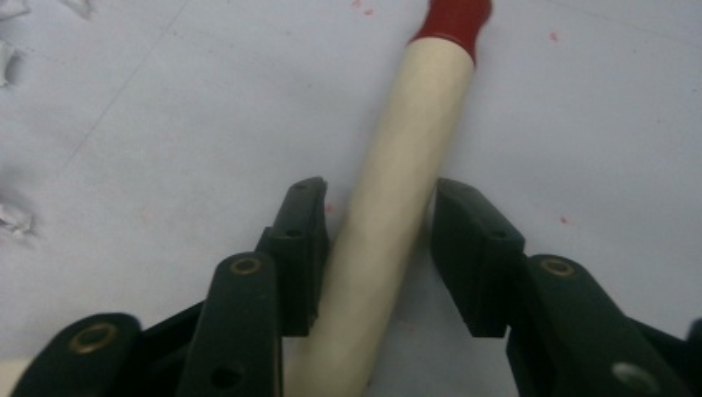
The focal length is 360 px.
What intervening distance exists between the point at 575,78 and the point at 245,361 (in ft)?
0.47

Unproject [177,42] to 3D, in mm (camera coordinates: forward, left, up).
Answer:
(132, 64, 58)

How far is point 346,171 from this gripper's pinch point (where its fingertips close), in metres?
0.02

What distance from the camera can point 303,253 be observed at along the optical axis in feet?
0.23

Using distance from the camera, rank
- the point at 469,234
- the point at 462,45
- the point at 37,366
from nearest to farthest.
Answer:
the point at 37,366 → the point at 469,234 → the point at 462,45

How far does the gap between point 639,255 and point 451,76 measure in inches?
3.15

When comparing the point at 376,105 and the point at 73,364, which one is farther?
the point at 376,105

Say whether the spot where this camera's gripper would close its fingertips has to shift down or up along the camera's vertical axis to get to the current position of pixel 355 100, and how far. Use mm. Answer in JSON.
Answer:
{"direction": "up", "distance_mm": 41}

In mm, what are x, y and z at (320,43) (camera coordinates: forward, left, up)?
(133, 11, 57)

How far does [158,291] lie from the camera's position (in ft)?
0.34

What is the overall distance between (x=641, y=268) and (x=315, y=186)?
0.10 metres

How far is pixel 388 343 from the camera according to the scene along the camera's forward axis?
101 millimetres

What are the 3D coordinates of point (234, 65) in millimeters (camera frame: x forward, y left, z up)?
(129, 42, 48)

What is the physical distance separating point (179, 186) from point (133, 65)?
2.05 inches

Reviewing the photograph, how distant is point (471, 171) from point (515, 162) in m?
0.02

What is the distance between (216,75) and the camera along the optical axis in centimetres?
12.8

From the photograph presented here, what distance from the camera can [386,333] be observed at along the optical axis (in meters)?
0.10

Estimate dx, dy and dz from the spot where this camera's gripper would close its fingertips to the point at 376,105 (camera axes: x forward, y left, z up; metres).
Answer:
(0.013, 0.000, 0.039)

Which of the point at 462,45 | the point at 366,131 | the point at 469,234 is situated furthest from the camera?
the point at 366,131

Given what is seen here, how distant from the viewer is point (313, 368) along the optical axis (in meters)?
0.08

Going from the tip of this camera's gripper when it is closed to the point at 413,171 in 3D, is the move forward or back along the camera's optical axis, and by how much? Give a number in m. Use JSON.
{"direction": "back", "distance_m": 0.024}

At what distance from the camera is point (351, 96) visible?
12.6 cm

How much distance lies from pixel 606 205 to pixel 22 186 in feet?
0.61

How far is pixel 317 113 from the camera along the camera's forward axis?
12.4cm

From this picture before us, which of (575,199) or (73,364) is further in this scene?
(575,199)

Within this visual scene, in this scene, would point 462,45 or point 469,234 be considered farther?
point 462,45

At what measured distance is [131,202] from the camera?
0.368 ft
